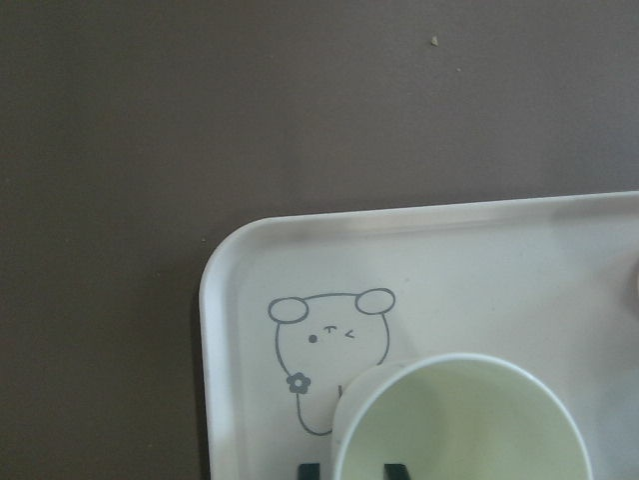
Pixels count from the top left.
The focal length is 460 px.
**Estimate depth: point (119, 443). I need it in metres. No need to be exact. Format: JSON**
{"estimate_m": 0.20}

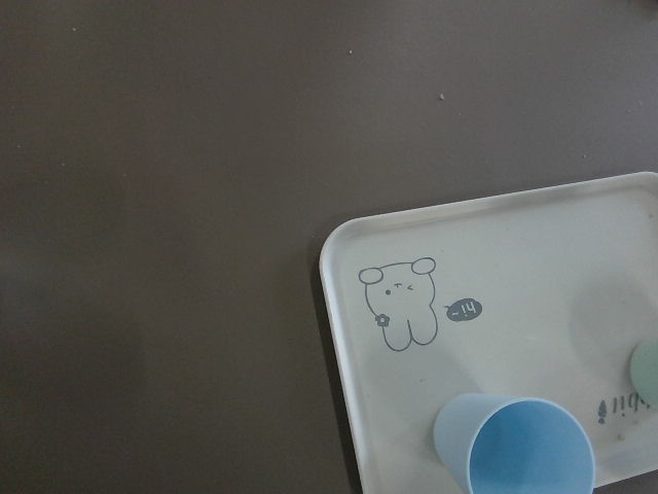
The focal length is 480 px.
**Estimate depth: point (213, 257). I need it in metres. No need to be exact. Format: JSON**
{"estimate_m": 0.34}

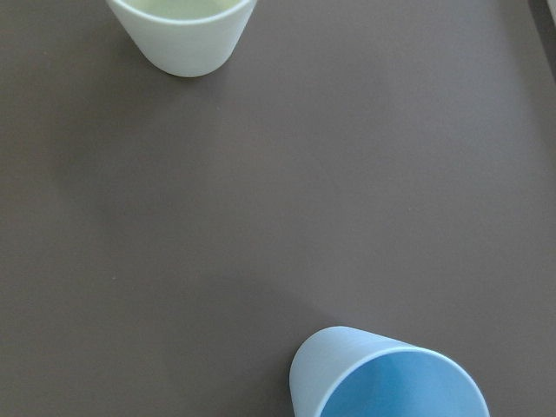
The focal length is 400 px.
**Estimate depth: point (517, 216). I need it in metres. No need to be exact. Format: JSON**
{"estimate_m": 0.27}

